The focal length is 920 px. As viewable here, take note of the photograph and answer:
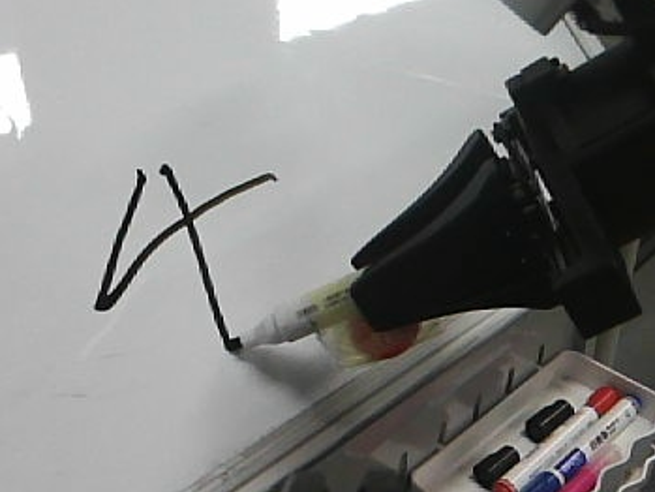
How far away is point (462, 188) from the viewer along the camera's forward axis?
339 millimetres

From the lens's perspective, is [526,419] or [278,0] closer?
[278,0]

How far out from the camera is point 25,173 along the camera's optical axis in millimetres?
350

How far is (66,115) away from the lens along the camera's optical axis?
37.0 centimetres

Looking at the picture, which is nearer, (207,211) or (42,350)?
(42,350)

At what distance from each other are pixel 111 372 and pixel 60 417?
2.5cm

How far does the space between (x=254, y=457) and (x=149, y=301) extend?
0.072m

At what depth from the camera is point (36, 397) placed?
0.319 metres

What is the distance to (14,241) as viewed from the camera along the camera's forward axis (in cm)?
33.7

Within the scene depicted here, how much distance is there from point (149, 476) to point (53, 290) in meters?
0.075

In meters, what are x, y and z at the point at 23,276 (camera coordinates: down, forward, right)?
(0.011, 0.333, -0.109)

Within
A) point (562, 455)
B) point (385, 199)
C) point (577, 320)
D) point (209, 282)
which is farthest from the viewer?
point (562, 455)

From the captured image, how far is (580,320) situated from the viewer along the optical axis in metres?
0.266

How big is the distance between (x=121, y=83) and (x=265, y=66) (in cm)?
7.8

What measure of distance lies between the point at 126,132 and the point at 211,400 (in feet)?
0.380

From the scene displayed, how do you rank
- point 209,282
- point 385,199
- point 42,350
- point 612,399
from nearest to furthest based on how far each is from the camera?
1. point 42,350
2. point 209,282
3. point 385,199
4. point 612,399

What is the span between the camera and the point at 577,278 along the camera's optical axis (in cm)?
26.0

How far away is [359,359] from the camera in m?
0.354

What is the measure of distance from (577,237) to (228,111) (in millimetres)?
196

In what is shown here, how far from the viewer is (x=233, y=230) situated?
1.288ft

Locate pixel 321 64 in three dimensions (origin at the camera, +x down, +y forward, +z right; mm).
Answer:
(-90, 463, -3)

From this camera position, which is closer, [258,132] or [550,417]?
[258,132]

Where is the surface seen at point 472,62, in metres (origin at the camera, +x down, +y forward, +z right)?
(-0.105, 0.532, 0.083)
